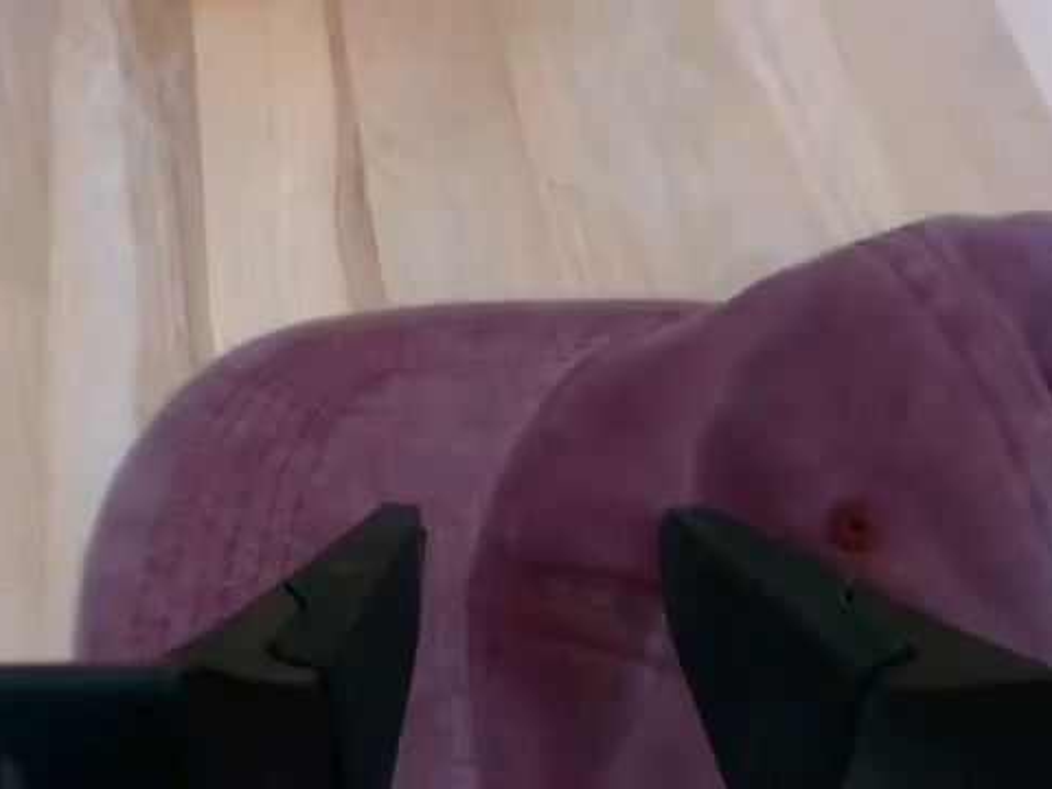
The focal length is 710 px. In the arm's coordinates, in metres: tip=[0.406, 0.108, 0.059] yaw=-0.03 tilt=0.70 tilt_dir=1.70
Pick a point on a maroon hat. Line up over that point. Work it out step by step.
Maroon hat: pixel (851, 406)
Spot straight below the gripper: (551, 561)
Error right in the picture ≈ 0.051 m
Error up in the picture ≈ 0.019 m
Picture right, in the arm's axes = (cos(yaw), sin(yaw)) = (cos(-0.03), sin(-0.03)) = (1.000, -0.030)
Picture up, in the arm's axes = (-sin(yaw), cos(yaw)) = (0.030, 1.000)
Move = error right × picture right + error up × picture up = 0.051 × (1.000, -0.030) + 0.019 × (0.030, 1.000) = (0.052, 0.017) m
Goal = tip + move = (0.406, 0.108) + (0.052, 0.017) = (0.458, 0.125) m
Length of the move = √(0.052² + 0.017²) = 0.055 m
Lined up already (within 0.02 m)? 0.055 ≥ 0.02, so no
